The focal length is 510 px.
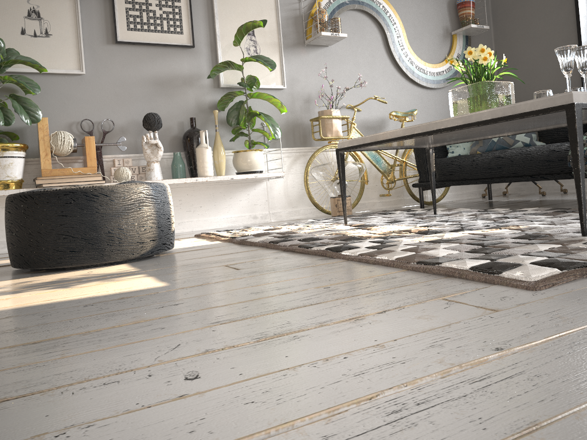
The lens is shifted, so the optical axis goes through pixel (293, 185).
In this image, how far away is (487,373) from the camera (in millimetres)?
664

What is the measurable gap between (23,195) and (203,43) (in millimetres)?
2207

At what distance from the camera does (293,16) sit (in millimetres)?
4319

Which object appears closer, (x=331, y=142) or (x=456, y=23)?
(x=331, y=142)

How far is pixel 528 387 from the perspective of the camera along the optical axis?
0.61m

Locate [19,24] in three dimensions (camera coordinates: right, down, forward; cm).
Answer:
(-179, -105, 332)

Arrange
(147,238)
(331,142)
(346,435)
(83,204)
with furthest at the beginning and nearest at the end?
(331,142), (147,238), (83,204), (346,435)

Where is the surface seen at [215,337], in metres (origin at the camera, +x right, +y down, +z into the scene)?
(-0.14, 0.28, 0.92)

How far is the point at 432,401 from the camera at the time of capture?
60cm

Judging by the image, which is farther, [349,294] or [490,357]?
[349,294]

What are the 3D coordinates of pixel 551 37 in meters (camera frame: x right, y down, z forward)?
(2.48, -1.42, 4.88)

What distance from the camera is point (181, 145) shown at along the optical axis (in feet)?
12.5

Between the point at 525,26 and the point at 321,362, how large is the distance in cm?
528

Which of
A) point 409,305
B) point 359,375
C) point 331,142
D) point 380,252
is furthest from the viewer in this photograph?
point 331,142

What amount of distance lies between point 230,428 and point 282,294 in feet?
2.29

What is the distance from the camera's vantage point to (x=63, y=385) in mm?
742

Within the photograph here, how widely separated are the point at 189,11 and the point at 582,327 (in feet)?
12.0

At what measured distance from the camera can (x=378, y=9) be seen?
15.5ft

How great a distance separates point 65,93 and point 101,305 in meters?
2.56

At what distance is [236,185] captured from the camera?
4006 mm

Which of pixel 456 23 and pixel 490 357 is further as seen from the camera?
pixel 456 23

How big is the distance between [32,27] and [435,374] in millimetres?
3544

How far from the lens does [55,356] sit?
892mm
